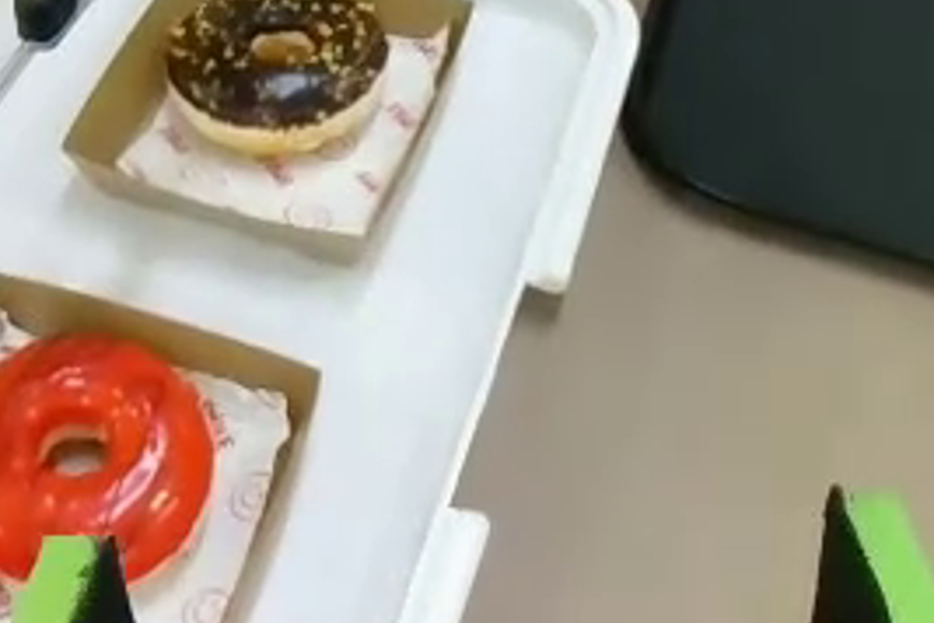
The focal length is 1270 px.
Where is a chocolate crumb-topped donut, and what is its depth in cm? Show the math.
Pixel: (281, 54)
Edge pixels: (169, 66), (383, 66)
Size in pixels = 383 - 169 = 214 px
True size ≈ 8.9 cm
Depth = focal length * true size / size in pixels = 1270 * 8.9 / 214 = 52.8 cm
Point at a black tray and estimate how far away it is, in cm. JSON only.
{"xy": [886, 64], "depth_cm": 58.8}
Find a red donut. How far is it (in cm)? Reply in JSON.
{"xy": [110, 397], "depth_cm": 41.1}
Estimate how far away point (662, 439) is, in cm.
45.4
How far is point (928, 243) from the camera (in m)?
0.52
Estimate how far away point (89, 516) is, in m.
0.39
